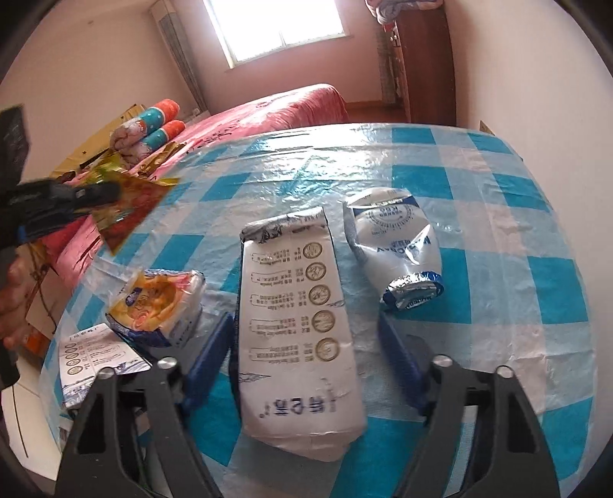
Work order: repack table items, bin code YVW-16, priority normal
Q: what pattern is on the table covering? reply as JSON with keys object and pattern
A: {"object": "table covering", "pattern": "checked"}
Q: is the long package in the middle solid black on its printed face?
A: No, its printed face is white with a column of round markings.
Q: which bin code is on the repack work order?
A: The bin code on the work order is YVW-16.
Q: Depth estimate for the flattened white carton at x=298, y=337, please.
A: 10.1 centimetres
Q: Depth estimate for the checked table at x=498, y=238, please.
A: 13.6 centimetres
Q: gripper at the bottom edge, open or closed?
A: open, jaws apart
